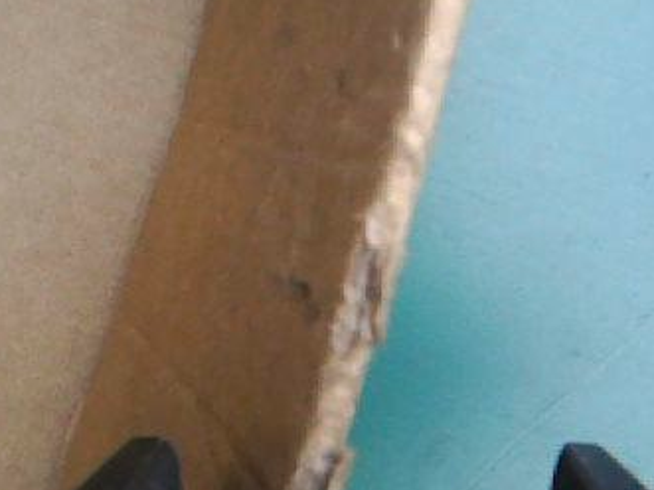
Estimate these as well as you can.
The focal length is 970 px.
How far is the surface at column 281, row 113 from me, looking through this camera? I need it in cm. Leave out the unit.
13.7
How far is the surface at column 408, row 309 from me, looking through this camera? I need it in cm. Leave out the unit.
20.2
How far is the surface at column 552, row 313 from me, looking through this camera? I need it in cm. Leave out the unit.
20.2
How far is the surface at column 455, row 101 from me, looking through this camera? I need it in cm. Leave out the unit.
20.0
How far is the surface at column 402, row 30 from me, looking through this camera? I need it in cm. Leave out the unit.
10.6
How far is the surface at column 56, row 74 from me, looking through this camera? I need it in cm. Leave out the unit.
19.6
